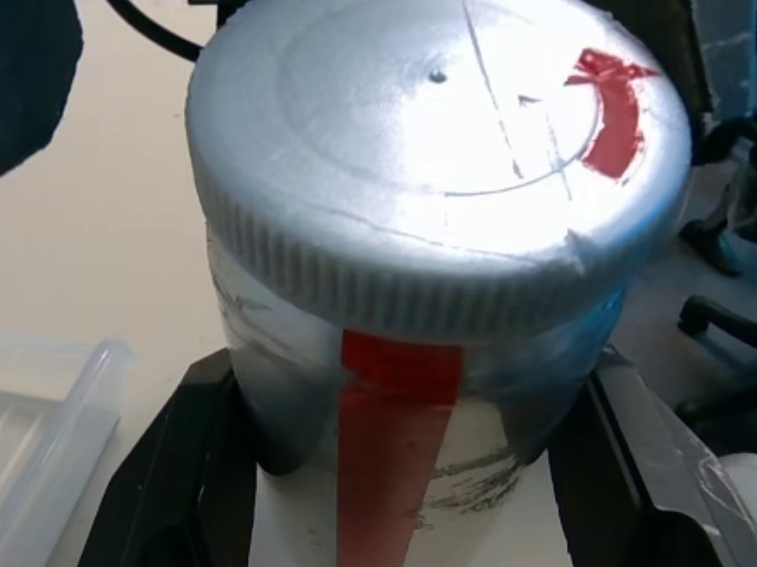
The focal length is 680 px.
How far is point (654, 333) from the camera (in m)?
1.407
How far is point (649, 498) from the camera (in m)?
0.078
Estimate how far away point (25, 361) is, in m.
0.271
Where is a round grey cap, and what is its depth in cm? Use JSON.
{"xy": [440, 152], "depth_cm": 6.5}
